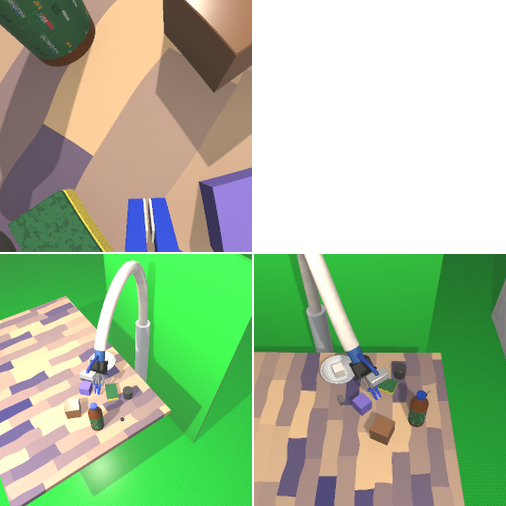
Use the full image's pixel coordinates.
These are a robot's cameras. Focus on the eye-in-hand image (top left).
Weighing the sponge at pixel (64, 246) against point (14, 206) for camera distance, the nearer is the sponge at pixel (64, 246).
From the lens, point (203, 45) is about thirteen centimetres away.
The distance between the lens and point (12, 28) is thirteen centimetres.
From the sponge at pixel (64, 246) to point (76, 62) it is fourteen centimetres.
